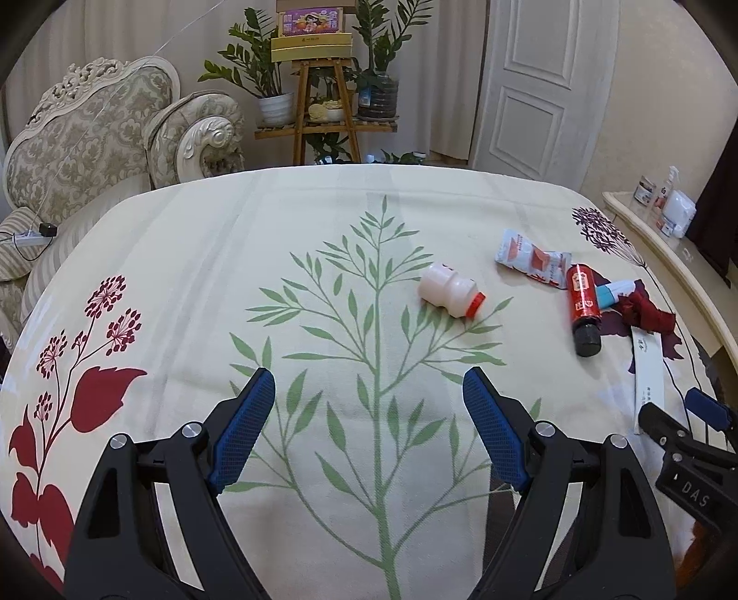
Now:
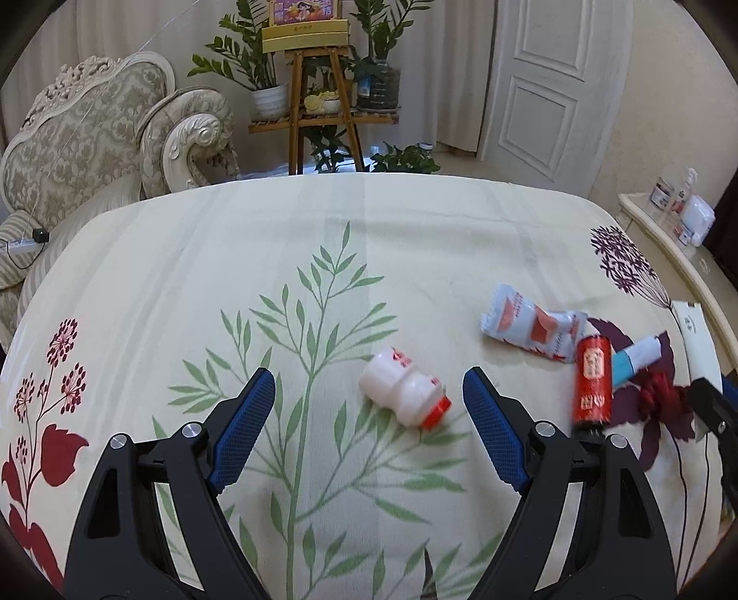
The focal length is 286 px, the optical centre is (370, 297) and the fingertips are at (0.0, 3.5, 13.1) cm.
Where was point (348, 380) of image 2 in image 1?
[405, 292]
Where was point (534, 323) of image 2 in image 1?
[533, 255]
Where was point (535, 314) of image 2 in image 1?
[533, 249]
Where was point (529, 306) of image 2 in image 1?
[528, 244]
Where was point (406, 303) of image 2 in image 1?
[438, 247]
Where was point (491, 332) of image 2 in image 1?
[503, 260]
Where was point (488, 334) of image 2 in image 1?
[501, 262]
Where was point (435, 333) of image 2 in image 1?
[463, 265]
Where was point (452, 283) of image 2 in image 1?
[470, 235]
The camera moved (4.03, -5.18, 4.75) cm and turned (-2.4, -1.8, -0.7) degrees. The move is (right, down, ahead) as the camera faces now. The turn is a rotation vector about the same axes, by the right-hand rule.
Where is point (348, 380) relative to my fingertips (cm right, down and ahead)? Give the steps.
Same point in image 1: (405, 292)
Lens distortion: small
With the camera's turn undone = (405, 292) rotated by (2.4, 1.8, 0.7) degrees = (414, 280)
Disparity in y = 280 − 380 = -100 px
Pixels from centre = 280 − 297 = -17 px
Depth = (focal length × move down − pixels from centre × move ahead) / disparity = (286 × (-5.18) − (-17) × 4.75) / (-100) = (-1481.48 − (-80.75)) / (-100) = -1400.73 / (-100) = 14.0 cm
Right of the camera = (x − centre x) × depth / focal length = (348 − 370) × 14.0 / 286 = -1.1 cm
Down from the camera = (y − centre y) × depth / focal length = (380 − 297) × 14.0 / 286 = 4.1 cm
From the fingertips = (right, down, depth) − fingertips = (-1.1, 4.1, 14.0) − (0.0, 3.5, 13.1) = (-1.1, 0.6, 0.9) cm
Between the fingers? maybe
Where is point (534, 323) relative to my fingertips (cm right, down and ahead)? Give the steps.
Same point in image 1: (533, 255)
Lens distortion: too large to triangulate
Depth ≈ 13.6 cm
Right of the camera ≈ 8.9 cm
Down from the camera ≈ 1.4 cm
From the fingertips = (right, down, depth) − fingertips = (8.9, 1.4, 13.6) − (0.0, 3.5, 13.1) = (8.9, -2.1, 0.5) cm
Between the fingers? no
